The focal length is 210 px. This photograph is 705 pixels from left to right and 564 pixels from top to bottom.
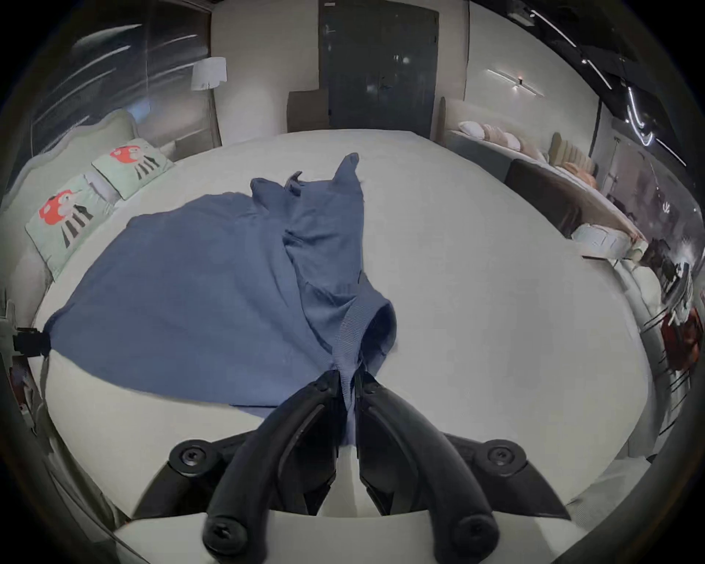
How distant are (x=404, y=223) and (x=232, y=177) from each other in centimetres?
42.0

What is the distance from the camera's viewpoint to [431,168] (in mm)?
428

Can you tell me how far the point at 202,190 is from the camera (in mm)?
364

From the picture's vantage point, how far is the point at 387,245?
0.21 meters

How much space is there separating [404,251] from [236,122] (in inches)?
116.67

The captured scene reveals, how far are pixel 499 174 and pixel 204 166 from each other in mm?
1966

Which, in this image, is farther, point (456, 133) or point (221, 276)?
point (456, 133)

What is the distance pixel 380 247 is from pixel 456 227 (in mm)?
118

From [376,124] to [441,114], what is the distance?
869mm

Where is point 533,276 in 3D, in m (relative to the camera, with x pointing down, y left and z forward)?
(-0.008, -0.213, 0.185)

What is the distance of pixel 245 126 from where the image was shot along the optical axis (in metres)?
1.89

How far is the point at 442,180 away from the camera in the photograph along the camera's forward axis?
1.219ft

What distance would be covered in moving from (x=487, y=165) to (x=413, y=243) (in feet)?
6.43

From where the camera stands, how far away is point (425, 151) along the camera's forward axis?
0.59 metres

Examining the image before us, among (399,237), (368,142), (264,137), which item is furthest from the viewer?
(264,137)

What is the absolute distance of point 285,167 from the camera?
1.346ft

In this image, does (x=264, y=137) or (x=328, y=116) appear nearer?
(x=264, y=137)

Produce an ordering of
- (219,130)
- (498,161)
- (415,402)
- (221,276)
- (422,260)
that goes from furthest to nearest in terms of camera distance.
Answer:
(219,130), (498,161), (422,260), (221,276), (415,402)

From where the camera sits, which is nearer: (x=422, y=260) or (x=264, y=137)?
(x=422, y=260)

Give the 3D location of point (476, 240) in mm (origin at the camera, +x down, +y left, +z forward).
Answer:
(-53, -153, 226)

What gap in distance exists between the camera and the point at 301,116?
137.9cm

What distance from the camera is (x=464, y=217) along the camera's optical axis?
0.862 feet

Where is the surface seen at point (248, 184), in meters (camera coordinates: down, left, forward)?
(-0.194, 0.205, 0.349)
